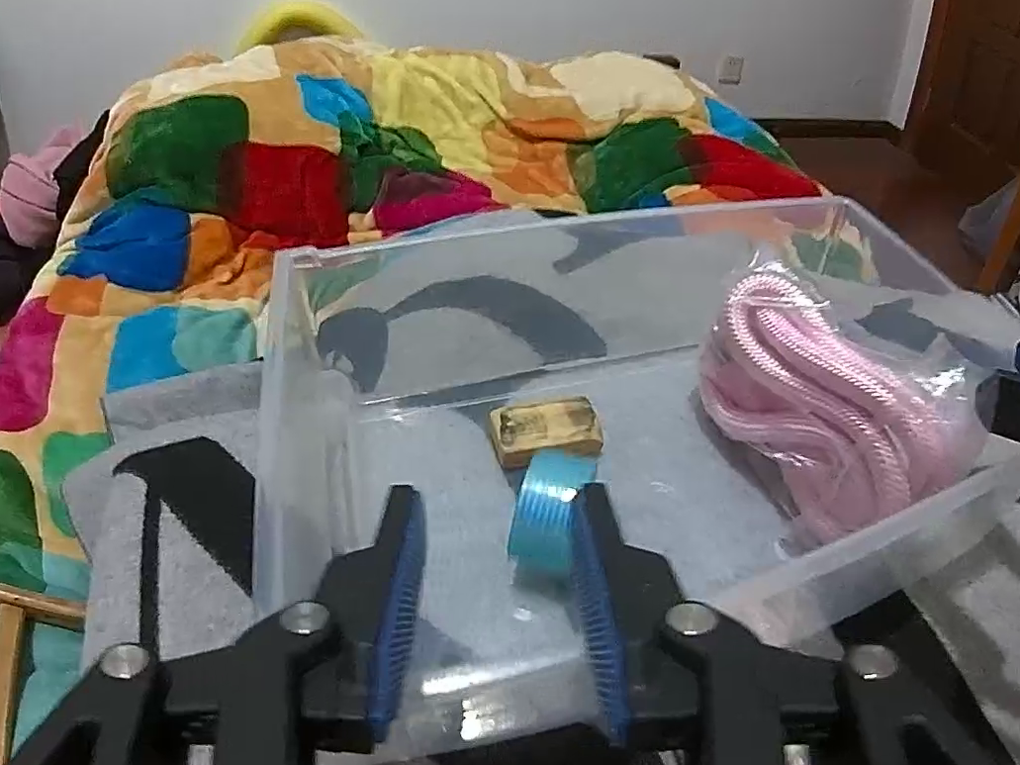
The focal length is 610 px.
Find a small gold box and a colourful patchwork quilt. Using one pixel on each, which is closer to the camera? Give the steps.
Small gold box: pixel (546, 431), depth ≈ 22.4 cm
Colourful patchwork quilt: pixel (343, 177), depth ≈ 62.3 cm
Comparison: 22.4 < 62.3
Closer to the camera: small gold box
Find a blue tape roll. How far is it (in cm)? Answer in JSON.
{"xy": [538, 519], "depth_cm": 16.3}
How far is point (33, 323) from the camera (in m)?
0.41
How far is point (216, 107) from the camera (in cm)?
54.6
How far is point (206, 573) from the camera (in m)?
0.19
